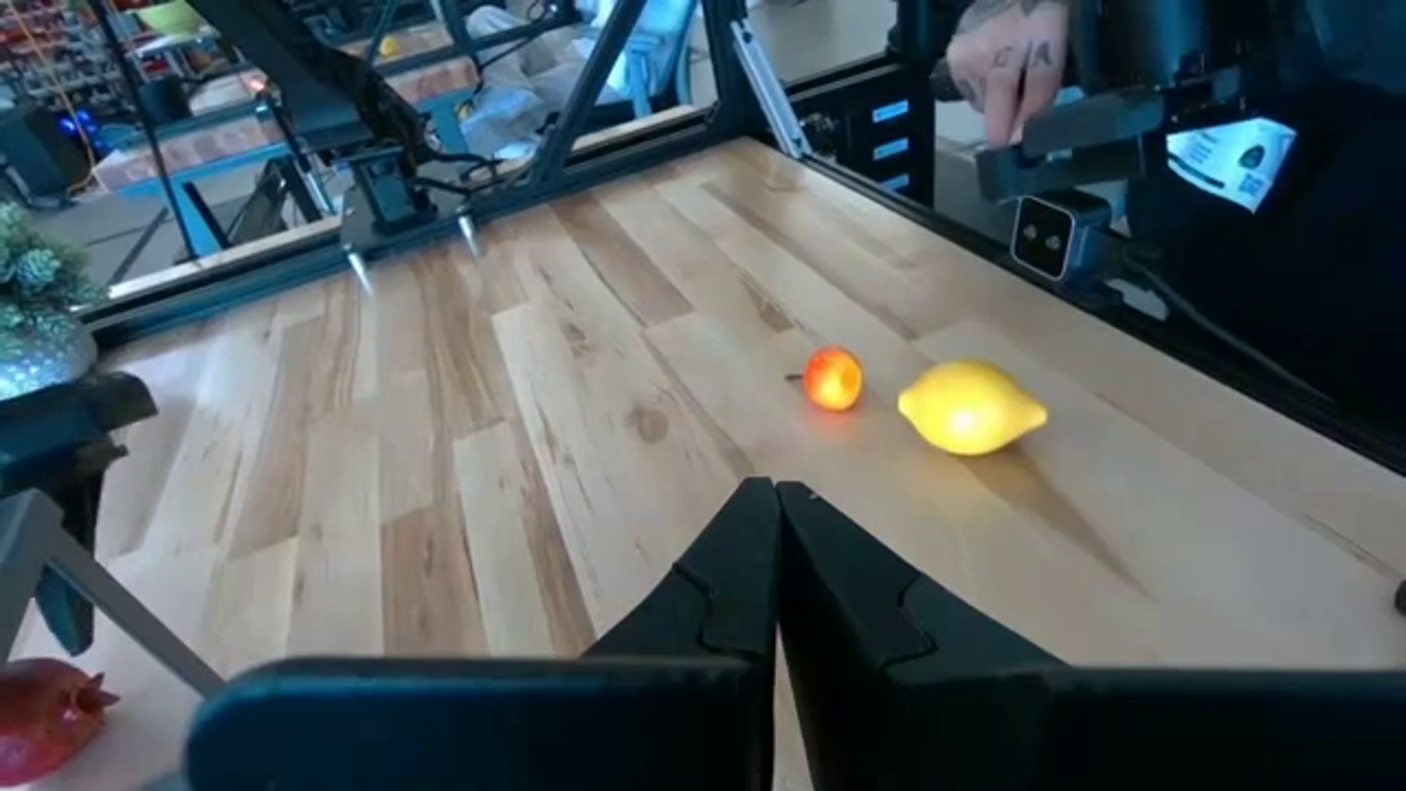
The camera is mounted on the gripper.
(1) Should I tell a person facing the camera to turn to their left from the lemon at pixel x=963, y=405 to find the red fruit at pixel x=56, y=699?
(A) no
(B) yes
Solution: (A)
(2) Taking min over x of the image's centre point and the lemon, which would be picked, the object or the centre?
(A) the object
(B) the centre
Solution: (B)
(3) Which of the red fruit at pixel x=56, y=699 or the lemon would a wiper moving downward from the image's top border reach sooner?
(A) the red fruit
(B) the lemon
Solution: (B)
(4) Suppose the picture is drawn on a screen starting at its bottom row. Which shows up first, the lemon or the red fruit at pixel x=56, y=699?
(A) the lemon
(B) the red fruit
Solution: (B)
